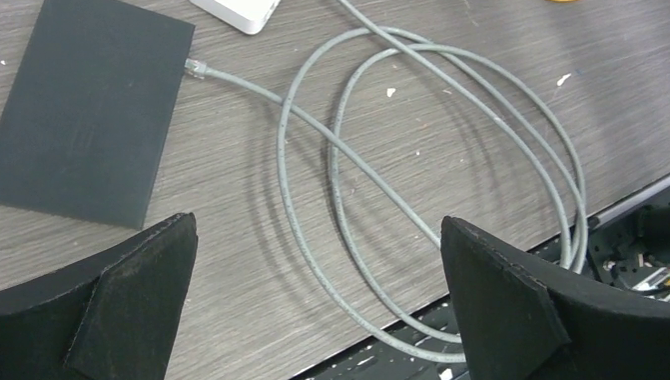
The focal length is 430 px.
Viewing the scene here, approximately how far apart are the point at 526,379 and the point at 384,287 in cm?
28.4

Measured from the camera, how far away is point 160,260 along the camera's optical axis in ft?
0.383

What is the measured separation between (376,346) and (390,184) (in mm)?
137

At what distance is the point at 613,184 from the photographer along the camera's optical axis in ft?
1.626

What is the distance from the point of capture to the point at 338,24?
39.6 cm

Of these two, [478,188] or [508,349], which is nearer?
[508,349]

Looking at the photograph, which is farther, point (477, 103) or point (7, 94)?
point (477, 103)

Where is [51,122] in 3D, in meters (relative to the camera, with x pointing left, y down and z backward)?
(0.186, -0.044, -0.274)

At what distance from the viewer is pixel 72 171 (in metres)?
0.274

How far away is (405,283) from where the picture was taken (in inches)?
14.87

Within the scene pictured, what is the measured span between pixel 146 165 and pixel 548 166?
0.397m

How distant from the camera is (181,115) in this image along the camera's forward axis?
0.330 m

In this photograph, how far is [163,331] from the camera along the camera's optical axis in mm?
120

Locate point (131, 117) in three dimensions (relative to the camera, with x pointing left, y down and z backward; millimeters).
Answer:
(141, -50, -293)

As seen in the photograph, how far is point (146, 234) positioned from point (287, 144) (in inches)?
9.61

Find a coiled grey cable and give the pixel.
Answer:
(335, 140)

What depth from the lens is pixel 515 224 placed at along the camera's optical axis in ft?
1.418

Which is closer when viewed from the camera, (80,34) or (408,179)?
(80,34)
